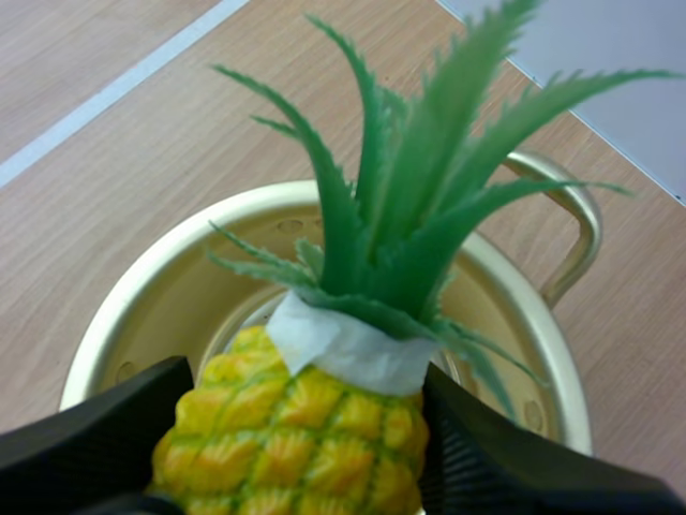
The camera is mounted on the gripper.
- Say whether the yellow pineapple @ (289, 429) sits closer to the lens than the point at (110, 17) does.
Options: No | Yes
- Yes
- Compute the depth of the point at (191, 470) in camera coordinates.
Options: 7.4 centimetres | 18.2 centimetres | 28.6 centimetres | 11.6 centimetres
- 7.4 centimetres
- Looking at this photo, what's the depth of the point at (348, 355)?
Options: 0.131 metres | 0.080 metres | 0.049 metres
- 0.080 metres
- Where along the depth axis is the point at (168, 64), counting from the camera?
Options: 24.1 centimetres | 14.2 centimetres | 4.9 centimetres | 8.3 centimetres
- 24.1 centimetres
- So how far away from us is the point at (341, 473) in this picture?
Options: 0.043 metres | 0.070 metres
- 0.070 metres
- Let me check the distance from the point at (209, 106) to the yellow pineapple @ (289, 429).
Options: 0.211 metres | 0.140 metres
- 0.211 metres
